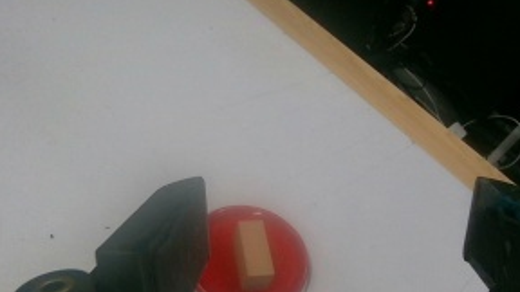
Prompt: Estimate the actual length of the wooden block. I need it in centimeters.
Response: At its longest, the wooden block measures roughly 4 cm.

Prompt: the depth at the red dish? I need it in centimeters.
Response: The camera sees the red dish at a depth of 24 cm.

